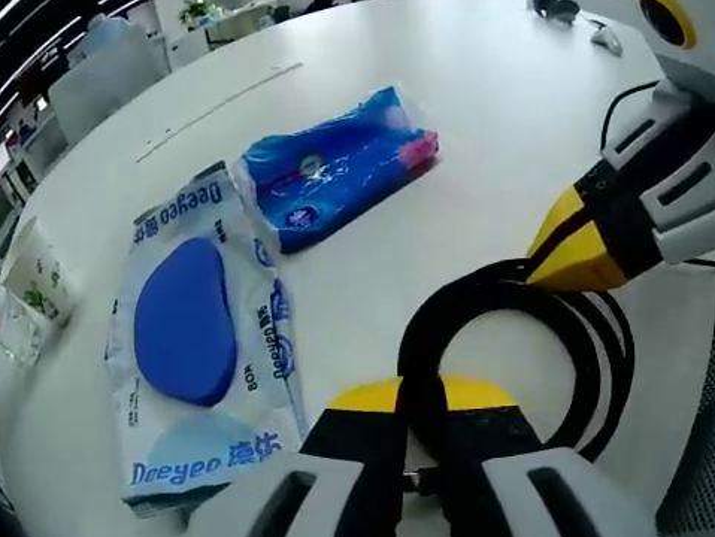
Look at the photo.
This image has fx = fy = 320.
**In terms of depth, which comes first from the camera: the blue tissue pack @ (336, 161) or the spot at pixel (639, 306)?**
The spot at pixel (639, 306) is nearer the lens.

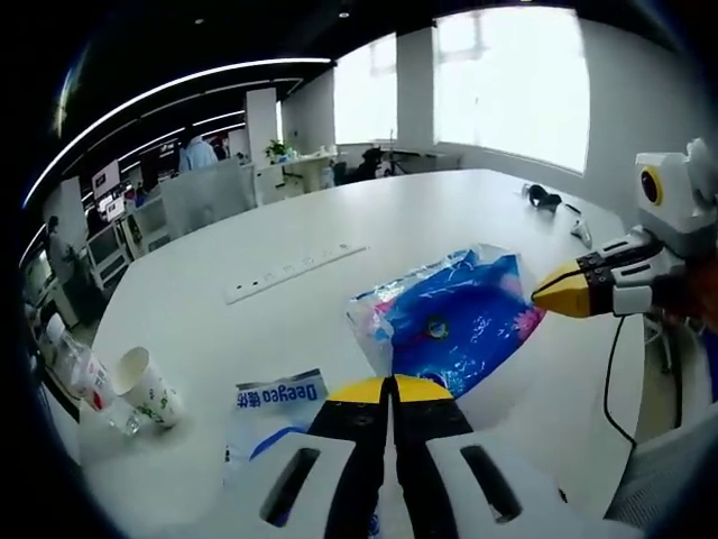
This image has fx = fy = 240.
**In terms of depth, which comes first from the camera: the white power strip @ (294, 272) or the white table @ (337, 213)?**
The white power strip is nearer the lens.

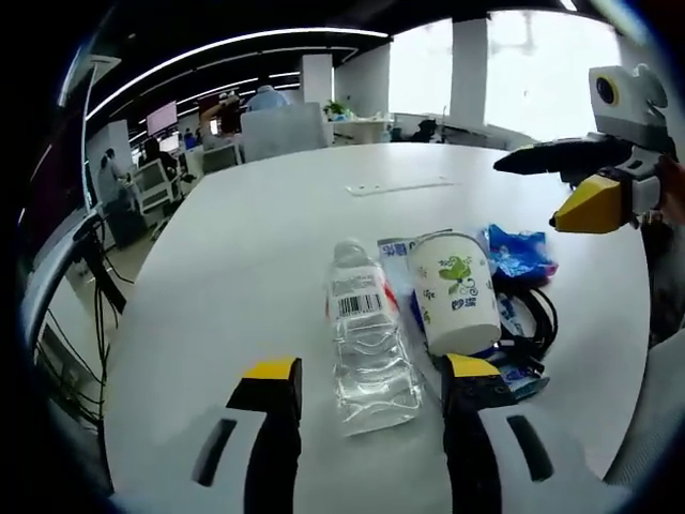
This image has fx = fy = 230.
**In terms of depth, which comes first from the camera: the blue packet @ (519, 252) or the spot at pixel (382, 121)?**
The blue packet @ (519, 252) is nearer the lens.

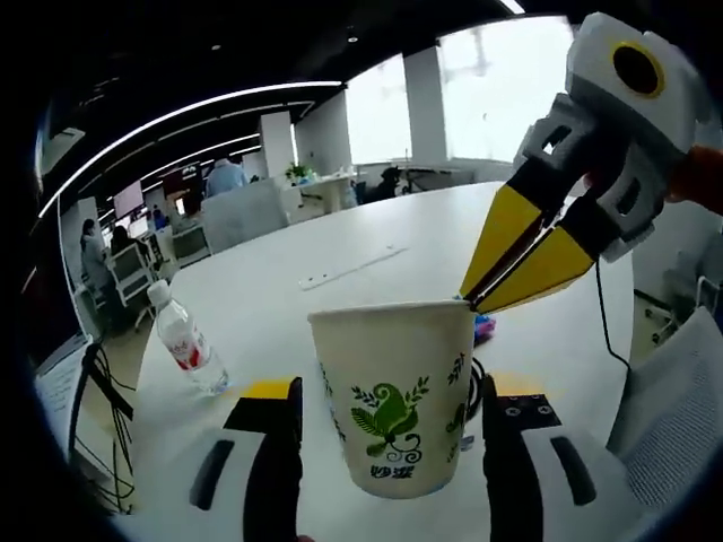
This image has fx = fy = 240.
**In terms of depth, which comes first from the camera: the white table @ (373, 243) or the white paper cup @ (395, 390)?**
The white paper cup is nearer the lens.

